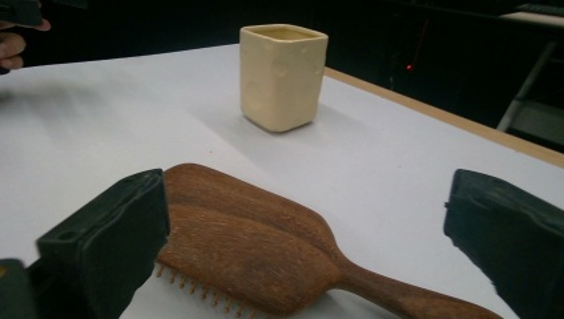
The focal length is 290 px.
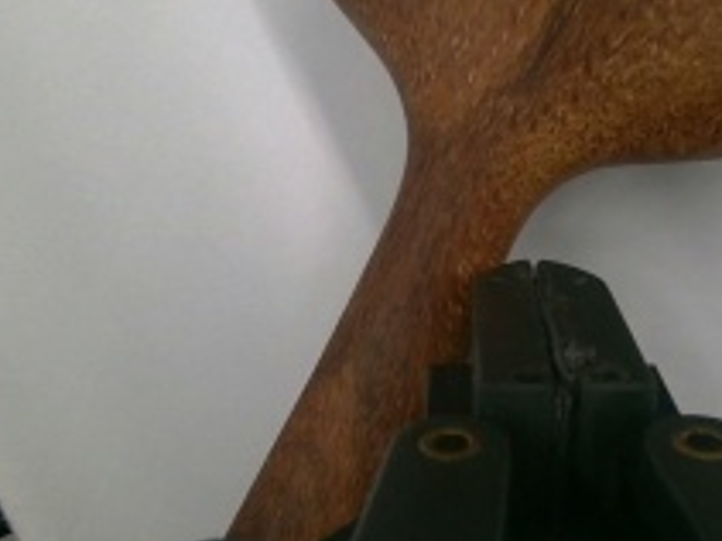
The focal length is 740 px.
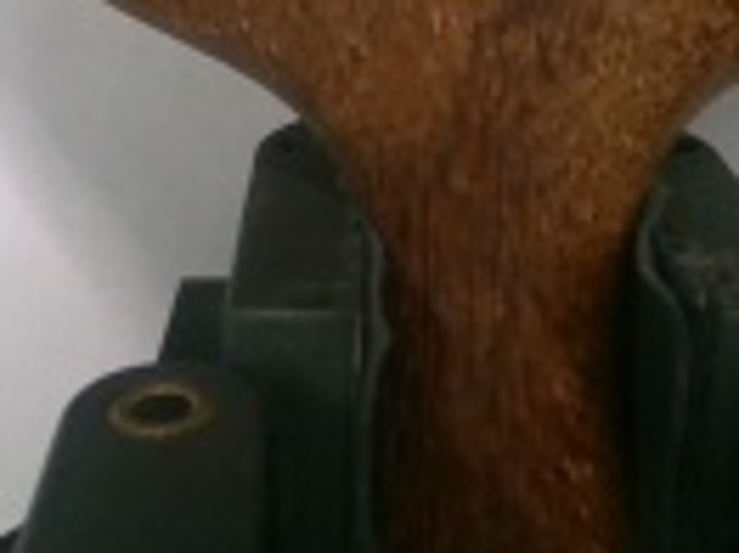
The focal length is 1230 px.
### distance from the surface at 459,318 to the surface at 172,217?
4.5 centimetres

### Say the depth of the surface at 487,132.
7.1 centimetres

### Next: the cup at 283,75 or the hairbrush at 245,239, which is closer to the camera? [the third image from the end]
the hairbrush

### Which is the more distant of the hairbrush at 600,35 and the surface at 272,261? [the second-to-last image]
the surface at 272,261

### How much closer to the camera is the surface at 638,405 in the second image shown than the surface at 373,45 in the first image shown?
150.3 centimetres

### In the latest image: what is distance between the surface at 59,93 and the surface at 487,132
5.7 centimetres

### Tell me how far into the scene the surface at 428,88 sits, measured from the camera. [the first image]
168.8 centimetres

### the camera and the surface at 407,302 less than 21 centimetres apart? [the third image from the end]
yep

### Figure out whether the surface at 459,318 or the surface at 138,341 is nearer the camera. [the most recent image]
the surface at 459,318

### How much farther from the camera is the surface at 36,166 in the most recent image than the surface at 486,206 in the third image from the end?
4.2 centimetres

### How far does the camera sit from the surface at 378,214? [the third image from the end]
24.8 centimetres

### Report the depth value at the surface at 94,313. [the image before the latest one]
14.0 centimetres

